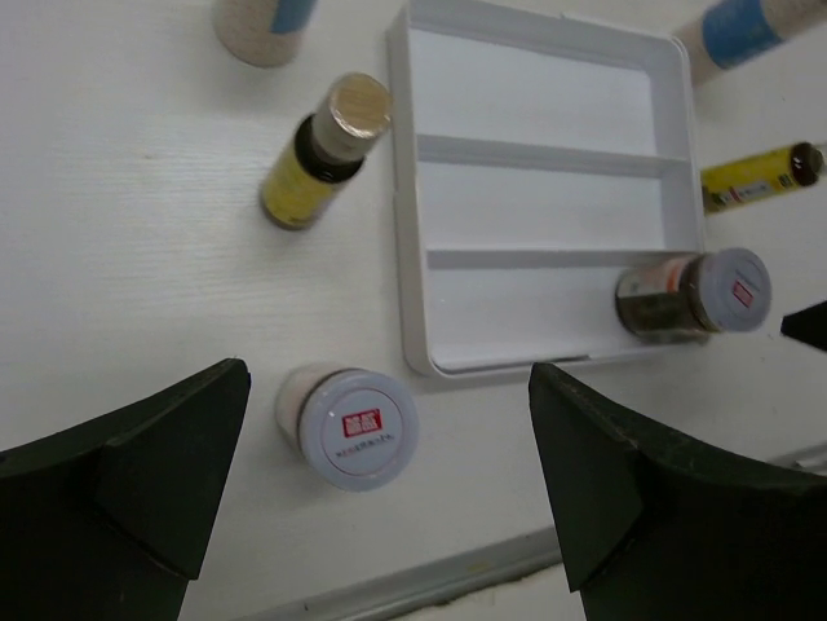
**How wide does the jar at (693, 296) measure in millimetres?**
66 mm

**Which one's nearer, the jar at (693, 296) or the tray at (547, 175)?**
the jar

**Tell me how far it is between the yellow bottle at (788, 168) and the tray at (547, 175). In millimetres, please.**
185 mm

